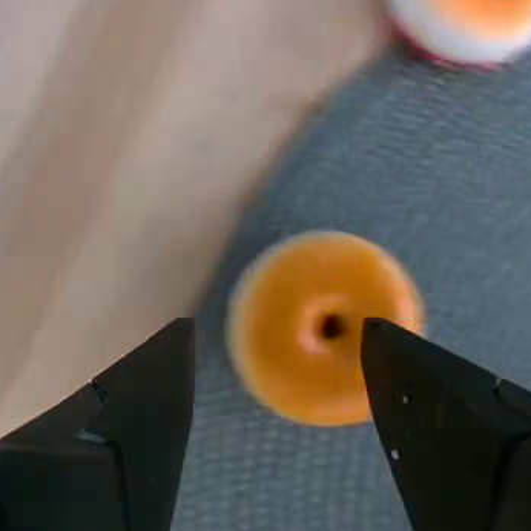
> How far apart are the fingertips and the tiny orange donut @ 324,327? Report lengths in mm. Just the number.
21
